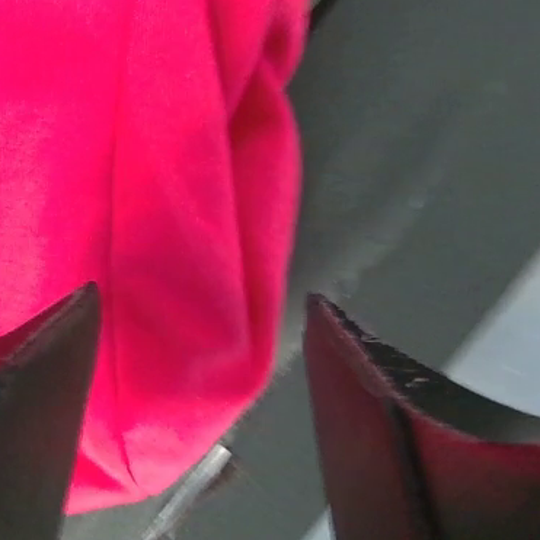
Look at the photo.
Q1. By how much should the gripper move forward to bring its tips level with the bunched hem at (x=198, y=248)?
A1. 1.2 cm

